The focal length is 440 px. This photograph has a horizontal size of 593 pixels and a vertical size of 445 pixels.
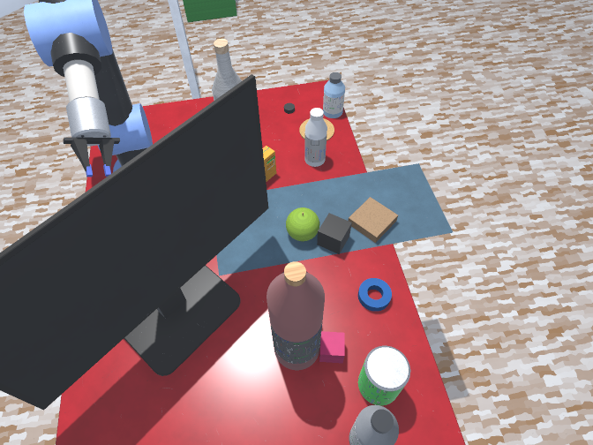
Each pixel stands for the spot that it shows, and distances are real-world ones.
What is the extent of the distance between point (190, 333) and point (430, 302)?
110.8cm

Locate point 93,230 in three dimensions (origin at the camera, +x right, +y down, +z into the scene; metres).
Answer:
(-0.271, 0.011, 0.579)

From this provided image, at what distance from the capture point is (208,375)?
82.9 cm

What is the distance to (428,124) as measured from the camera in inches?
88.48

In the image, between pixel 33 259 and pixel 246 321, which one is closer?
pixel 33 259

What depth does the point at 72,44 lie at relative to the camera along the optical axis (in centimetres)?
69.2

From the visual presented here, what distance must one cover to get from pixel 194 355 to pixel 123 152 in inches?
19.00

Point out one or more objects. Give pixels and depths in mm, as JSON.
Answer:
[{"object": "box", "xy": [372, 219], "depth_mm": 999}, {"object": "monitor", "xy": [110, 266], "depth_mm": 646}, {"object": "bottle", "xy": [296, 316], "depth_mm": 637}]

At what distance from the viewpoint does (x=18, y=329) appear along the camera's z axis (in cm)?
57.1

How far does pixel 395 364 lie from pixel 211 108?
19.60 inches

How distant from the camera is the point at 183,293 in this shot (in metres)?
0.914

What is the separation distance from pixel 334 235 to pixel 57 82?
7.494 ft

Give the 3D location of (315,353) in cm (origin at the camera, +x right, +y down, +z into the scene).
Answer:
(3.4, 23.7, 80.3)

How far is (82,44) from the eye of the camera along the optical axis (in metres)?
0.700

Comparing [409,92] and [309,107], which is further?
[409,92]

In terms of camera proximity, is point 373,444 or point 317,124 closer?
point 373,444

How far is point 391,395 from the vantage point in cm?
73.4

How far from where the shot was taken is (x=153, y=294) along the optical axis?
78.0cm
